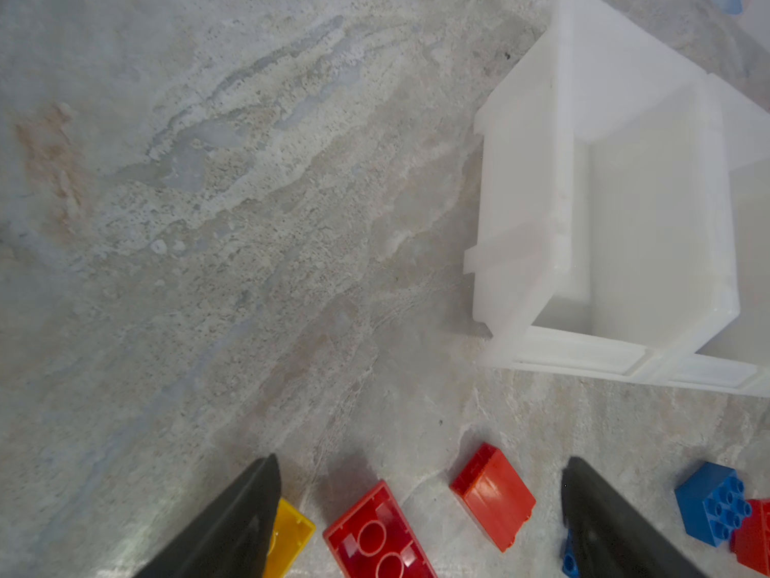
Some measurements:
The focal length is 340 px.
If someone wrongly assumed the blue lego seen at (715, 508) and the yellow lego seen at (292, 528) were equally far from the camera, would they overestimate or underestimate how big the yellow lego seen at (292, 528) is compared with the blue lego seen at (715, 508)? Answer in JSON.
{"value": "overestimate"}
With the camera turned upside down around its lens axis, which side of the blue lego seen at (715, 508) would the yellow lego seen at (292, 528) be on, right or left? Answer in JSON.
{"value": "right"}
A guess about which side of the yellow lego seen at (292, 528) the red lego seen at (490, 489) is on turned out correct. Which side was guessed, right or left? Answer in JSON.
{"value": "right"}
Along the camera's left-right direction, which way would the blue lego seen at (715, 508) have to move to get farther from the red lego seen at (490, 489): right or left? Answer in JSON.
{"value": "right"}
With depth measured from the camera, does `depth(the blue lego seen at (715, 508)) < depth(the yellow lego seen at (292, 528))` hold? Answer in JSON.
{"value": "no"}
